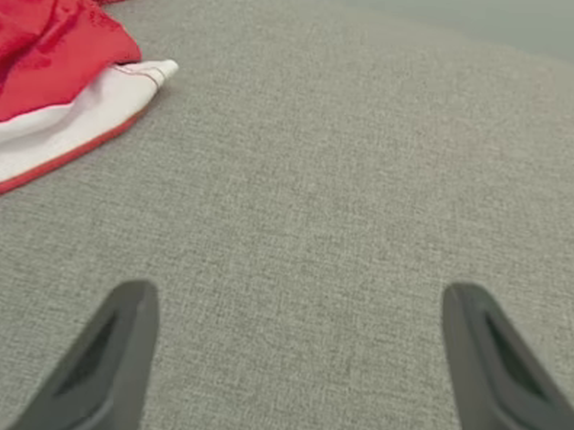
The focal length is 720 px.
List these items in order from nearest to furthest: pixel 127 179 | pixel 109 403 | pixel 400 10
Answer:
pixel 109 403 → pixel 127 179 → pixel 400 10

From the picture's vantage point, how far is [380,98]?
344 mm

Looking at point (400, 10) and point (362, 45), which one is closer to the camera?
point (362, 45)

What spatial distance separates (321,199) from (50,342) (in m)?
0.11

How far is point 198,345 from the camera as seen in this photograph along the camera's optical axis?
212mm

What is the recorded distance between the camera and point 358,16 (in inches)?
17.32

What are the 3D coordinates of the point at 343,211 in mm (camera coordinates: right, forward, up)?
(22, 266, 1)

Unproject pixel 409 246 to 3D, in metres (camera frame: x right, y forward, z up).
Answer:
(0.045, 0.258, -0.012)

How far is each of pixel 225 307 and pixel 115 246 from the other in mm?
44

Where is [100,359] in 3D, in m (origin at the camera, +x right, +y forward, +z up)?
(-0.023, 0.088, -0.018)

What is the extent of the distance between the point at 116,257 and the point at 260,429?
76 mm

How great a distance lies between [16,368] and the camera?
0.20m

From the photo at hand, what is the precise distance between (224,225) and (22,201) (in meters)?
0.07

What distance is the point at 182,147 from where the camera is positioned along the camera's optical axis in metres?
0.28

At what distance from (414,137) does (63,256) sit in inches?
6.45

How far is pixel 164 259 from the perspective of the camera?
0.768 feet

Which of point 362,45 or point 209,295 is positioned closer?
point 209,295

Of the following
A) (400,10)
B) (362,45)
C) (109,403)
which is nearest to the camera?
(109,403)

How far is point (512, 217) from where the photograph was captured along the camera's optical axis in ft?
0.92

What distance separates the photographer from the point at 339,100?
0.33 m

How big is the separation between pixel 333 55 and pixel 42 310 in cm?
22.1

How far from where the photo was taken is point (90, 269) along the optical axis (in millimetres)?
227
